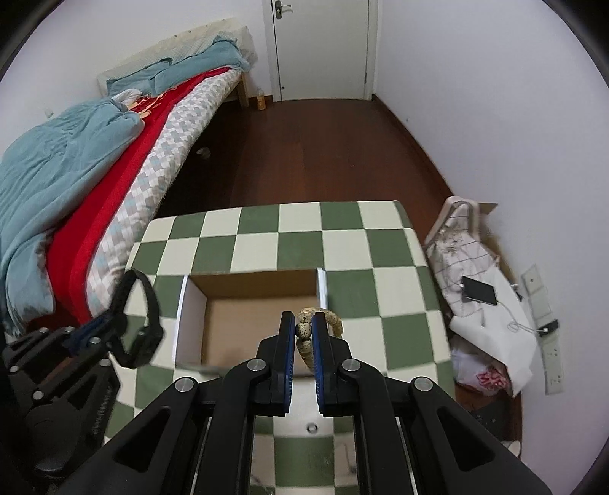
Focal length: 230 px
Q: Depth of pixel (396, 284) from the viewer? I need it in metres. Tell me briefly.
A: The distance from the camera to pixel (396, 284) is 0.331 metres.
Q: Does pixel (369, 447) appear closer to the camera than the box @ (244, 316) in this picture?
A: Yes.
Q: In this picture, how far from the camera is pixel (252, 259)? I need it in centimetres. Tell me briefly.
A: Seen from the camera, pixel (252, 259) lies at a depth of 36.4 centimetres.
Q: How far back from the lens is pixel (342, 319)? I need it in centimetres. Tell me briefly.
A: In this image, the depth of pixel (342, 319) is roughly 30.7 centimetres.
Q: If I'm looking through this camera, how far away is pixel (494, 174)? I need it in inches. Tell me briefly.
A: The distance between the lens and pixel (494, 174) is 24.4 inches.
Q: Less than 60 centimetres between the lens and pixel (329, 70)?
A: No.
